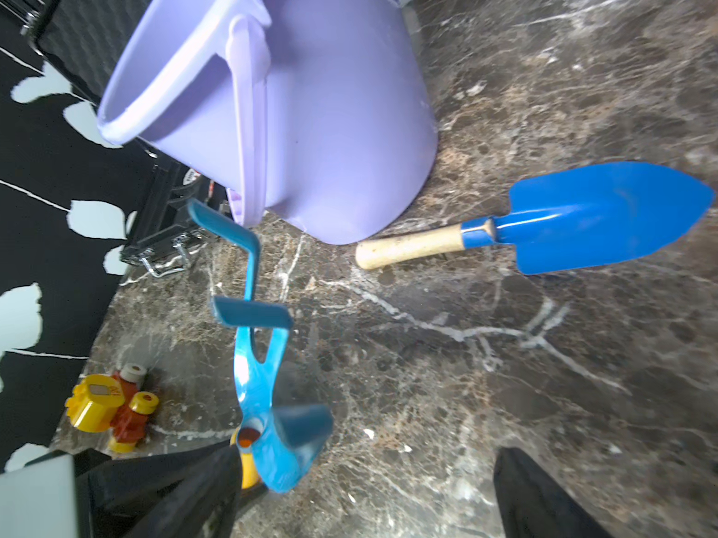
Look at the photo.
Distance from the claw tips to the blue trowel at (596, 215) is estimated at 7.1 inches.
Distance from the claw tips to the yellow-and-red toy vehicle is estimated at 15.7 inches.
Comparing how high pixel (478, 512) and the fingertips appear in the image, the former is lower.
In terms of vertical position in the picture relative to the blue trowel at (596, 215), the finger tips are further down.
